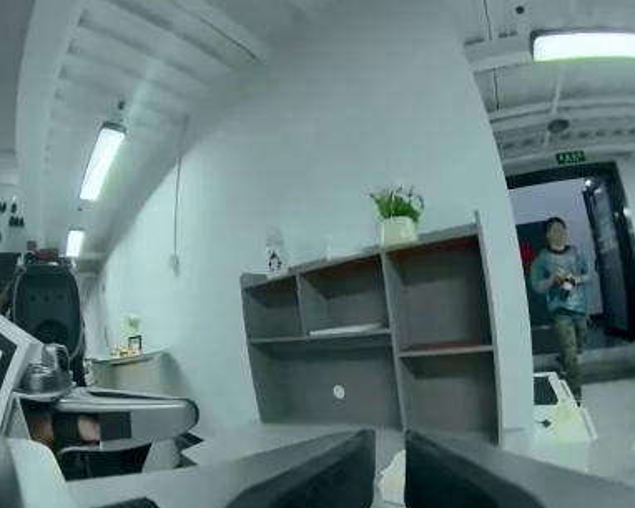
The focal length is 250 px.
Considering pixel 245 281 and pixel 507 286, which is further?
pixel 245 281

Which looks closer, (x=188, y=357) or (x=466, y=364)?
(x=466, y=364)

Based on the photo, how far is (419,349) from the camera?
564 mm

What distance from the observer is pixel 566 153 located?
176.8 centimetres

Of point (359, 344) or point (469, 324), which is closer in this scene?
point (469, 324)

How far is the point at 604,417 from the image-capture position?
0.862 m

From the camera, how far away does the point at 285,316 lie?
0.984m

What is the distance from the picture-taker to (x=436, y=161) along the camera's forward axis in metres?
0.714

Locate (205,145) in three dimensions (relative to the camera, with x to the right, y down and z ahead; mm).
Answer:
(-767, -739, 1714)

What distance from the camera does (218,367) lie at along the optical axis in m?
1.298

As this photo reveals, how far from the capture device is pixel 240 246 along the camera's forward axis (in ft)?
4.119

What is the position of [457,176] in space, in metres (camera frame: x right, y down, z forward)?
(0.394, -0.245, 0.665)

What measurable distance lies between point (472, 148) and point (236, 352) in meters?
1.292

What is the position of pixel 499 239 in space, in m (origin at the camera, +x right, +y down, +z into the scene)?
(0.475, -0.059, 0.564)

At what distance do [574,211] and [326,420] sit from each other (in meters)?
3.922

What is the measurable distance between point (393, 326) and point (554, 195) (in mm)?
3713

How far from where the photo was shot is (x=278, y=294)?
3.319ft

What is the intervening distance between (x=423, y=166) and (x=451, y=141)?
0.118 m

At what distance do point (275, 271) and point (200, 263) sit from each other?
2.530 ft

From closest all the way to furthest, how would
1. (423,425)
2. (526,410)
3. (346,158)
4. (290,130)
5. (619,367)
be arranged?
(526,410)
(423,425)
(346,158)
(290,130)
(619,367)

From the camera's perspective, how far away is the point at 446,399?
568 millimetres

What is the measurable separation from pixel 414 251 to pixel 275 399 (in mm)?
796

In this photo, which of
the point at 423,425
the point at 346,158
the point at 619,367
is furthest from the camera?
the point at 619,367
